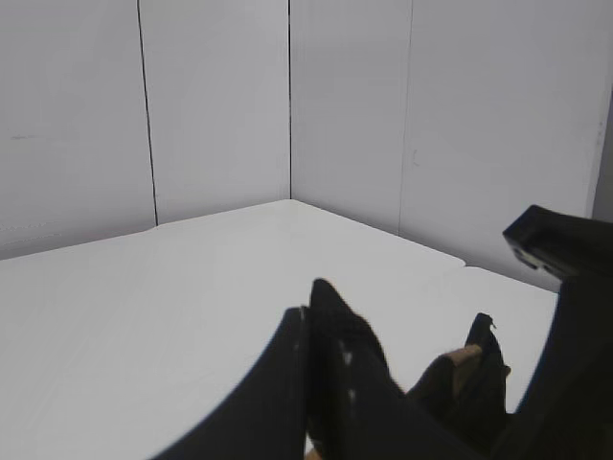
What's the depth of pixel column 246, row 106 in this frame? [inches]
about 41.3 inches
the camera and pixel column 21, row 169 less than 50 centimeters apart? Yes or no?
no
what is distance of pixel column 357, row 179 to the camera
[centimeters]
about 100.4 centimeters
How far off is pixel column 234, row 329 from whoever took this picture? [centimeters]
about 60.0 centimeters
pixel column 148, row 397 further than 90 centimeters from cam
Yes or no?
no
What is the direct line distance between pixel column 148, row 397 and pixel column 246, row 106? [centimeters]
about 71.2 centimeters
